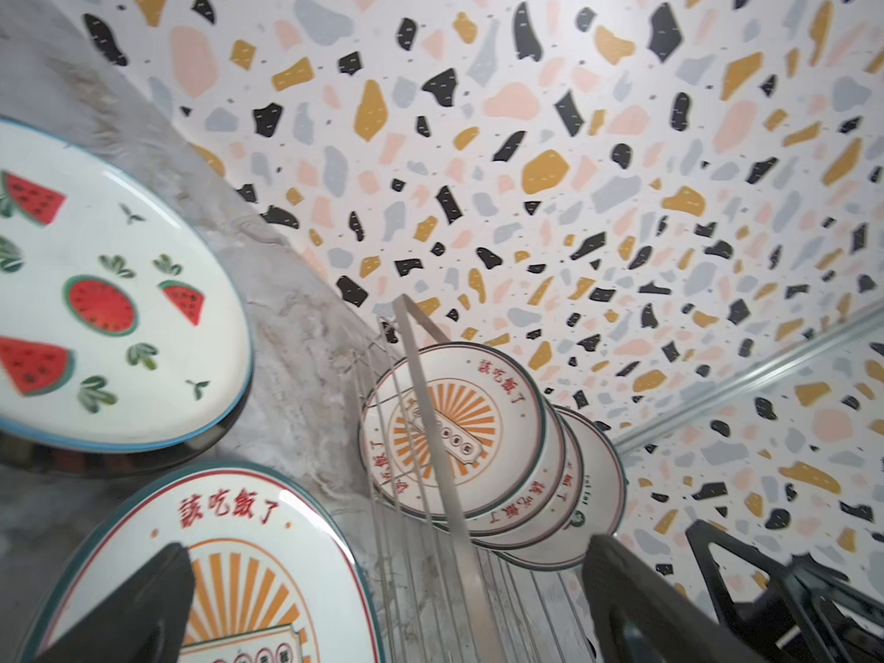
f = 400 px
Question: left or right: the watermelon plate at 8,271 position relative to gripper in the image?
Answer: left

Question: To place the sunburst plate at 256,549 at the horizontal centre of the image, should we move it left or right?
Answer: right

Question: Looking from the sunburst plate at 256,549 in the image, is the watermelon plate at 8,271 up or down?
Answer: up

